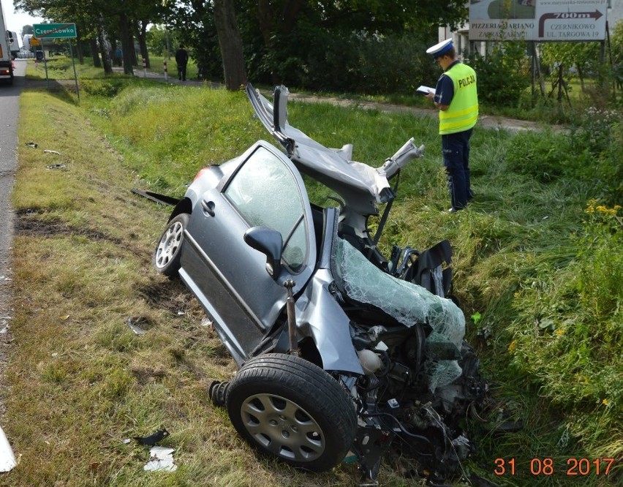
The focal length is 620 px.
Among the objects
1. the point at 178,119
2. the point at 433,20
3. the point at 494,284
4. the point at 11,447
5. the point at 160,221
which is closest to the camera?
the point at 11,447

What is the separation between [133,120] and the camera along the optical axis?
51.4 ft

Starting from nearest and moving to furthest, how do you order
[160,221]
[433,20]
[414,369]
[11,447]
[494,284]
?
[11,447] < [414,369] < [494,284] < [160,221] < [433,20]

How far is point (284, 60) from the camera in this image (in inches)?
854

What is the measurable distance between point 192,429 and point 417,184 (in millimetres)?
5236

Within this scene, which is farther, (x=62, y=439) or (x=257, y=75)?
(x=257, y=75)

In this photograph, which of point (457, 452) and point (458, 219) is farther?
point (458, 219)

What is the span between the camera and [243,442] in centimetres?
379

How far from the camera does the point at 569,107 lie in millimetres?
12086

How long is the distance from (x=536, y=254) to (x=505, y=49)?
10.6 metres

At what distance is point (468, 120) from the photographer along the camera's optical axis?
7.25 meters

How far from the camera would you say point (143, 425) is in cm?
375

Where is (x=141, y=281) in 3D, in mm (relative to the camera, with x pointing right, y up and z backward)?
(-1584, -358, -5742)

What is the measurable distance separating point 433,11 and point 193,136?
13707mm

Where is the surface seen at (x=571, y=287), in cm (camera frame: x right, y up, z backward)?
(223, -37, -529)

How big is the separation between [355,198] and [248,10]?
21.5m

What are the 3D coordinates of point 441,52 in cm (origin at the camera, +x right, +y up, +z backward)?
(150, 221, -714)

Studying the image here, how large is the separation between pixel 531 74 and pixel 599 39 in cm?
167

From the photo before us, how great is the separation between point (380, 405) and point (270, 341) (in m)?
0.83

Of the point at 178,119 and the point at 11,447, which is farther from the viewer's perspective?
the point at 178,119

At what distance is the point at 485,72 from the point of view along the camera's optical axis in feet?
49.3

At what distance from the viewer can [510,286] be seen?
5.88m

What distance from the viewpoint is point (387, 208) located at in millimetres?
5395
